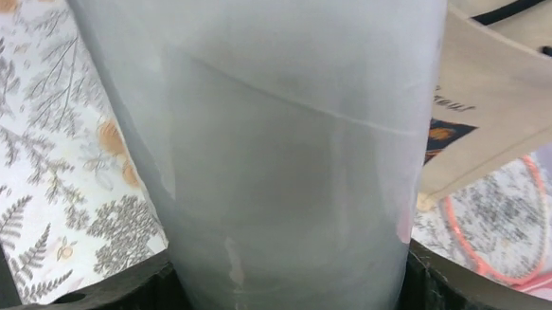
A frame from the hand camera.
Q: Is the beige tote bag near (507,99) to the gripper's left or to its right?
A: Looks like right.
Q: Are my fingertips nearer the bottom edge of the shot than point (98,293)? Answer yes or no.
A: No.
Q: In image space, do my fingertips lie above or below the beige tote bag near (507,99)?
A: The fingertips appear below the beige tote bag near (507,99) in the photo.
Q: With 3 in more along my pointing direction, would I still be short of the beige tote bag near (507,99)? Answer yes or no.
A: yes
